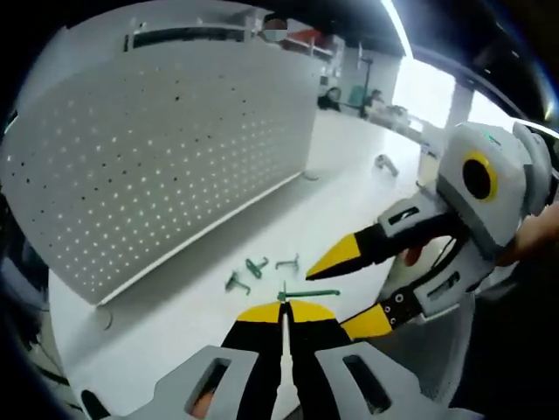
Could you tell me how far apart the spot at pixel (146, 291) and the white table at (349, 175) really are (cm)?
69.3 centimetres.
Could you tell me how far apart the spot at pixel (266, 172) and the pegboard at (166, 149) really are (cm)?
27.1 centimetres.
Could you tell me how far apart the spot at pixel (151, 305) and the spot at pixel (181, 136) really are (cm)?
29.7 centimetres.
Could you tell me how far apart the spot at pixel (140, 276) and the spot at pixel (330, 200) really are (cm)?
51.2 centimetres.
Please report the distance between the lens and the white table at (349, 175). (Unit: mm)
637 millimetres.
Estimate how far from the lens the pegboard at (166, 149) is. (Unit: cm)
22.9 centimetres.
